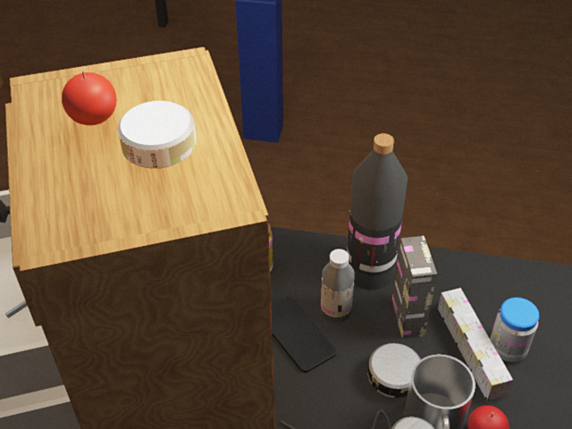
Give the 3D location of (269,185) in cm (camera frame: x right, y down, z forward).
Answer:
(-5.9, -10.3, 280.4)

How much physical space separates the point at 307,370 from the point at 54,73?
0.609 m

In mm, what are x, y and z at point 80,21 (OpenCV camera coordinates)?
(-930, -877, 3569)

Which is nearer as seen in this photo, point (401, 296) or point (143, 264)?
point (143, 264)

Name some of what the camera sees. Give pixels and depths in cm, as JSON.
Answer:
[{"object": "bottle", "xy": [376, 215], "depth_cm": 126.6}]

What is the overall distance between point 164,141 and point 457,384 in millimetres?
624

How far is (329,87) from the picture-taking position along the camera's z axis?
10.525ft

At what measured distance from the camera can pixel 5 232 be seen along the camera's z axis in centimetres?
112.9

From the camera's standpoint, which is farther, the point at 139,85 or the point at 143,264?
the point at 139,85

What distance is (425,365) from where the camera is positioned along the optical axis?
1186mm

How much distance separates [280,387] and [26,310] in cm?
42.7

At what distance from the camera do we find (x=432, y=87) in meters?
3.203

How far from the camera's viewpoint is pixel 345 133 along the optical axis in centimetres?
300.2

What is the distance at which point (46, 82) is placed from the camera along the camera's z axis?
99.2cm

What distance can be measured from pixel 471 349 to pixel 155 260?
2.104 feet

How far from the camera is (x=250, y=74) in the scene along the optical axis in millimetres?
2760

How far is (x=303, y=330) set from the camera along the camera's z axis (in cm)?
133.0

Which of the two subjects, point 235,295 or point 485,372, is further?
point 485,372
